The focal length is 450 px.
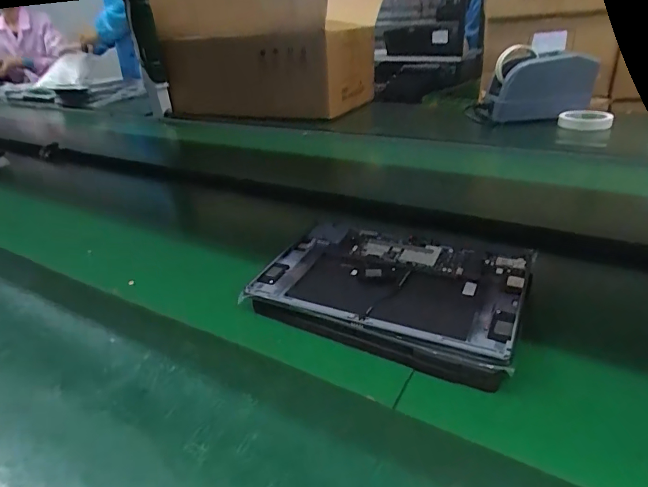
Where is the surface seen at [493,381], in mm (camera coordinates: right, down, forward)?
(131, 107, 349)

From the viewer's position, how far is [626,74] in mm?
1216

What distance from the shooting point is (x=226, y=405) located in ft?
1.176

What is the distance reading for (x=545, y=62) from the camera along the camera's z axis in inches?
36.12

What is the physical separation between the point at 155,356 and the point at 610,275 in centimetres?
48.2

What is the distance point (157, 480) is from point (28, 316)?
30.9 centimetres

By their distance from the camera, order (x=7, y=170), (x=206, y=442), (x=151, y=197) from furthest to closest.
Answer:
(x=7, y=170) → (x=151, y=197) → (x=206, y=442)

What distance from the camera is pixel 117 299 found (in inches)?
20.01

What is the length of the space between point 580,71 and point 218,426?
952 millimetres

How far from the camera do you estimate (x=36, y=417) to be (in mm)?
389

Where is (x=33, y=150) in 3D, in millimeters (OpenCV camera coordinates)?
(-710, -226, 1100)

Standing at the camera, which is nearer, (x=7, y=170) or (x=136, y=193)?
(x=136, y=193)

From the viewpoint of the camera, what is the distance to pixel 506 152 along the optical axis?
88.8cm

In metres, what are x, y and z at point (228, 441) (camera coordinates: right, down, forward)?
(-0.070, 0.145, 0.330)

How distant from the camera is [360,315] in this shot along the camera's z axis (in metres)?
0.408

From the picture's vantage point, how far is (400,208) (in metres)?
0.644

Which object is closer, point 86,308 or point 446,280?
point 446,280

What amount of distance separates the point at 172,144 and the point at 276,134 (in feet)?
1.029

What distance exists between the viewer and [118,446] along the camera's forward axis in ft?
1.143

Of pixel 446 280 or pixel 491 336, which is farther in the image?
pixel 446 280

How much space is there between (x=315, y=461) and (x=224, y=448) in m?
0.069

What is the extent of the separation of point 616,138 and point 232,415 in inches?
45.63

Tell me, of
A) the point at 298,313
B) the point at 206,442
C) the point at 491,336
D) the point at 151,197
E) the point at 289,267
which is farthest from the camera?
the point at 151,197
